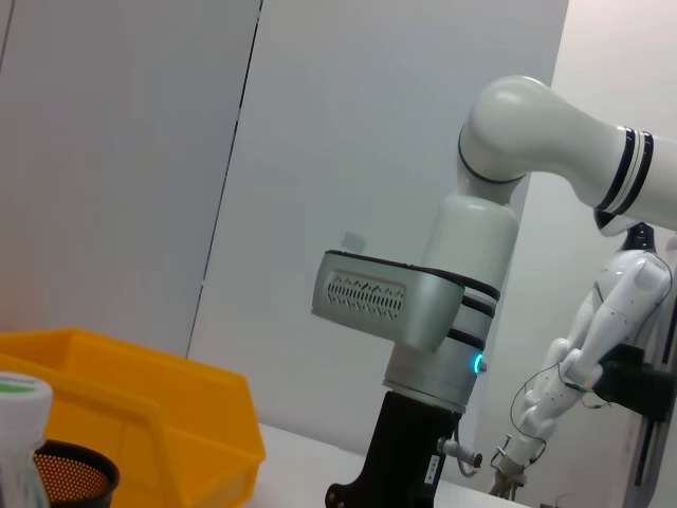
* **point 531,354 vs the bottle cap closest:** the bottle cap
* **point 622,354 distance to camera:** 6.1 ft
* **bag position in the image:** bag not visible
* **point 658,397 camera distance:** 6.0 ft
